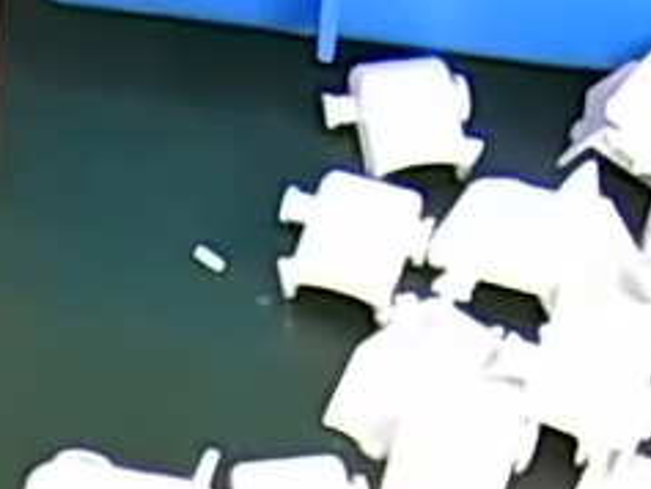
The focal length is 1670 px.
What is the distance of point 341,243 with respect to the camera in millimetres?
323

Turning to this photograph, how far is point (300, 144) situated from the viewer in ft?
1.136

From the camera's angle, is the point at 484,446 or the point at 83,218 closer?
the point at 484,446

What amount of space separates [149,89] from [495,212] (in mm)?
79

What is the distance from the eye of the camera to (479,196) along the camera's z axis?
1.084 feet

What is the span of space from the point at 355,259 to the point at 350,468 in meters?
0.046

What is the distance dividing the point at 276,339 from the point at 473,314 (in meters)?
0.038

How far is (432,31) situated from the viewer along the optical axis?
0.346m

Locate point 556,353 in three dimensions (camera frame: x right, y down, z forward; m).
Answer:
(0.042, 0.020, 0.303)

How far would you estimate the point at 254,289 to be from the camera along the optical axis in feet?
1.063

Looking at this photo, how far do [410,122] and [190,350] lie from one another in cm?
6.8

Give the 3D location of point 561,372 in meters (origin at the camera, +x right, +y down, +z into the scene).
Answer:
(0.043, 0.023, 0.301)

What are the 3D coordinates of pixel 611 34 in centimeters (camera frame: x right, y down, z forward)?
(5.9, -4.3, 34.1)

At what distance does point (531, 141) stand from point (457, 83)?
0.020 meters

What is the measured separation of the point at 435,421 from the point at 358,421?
0.046 feet

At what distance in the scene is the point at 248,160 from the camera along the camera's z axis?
34.2 cm

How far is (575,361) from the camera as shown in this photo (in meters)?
0.302

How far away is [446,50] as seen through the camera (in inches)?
13.75

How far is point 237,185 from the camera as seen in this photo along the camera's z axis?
33.9 cm
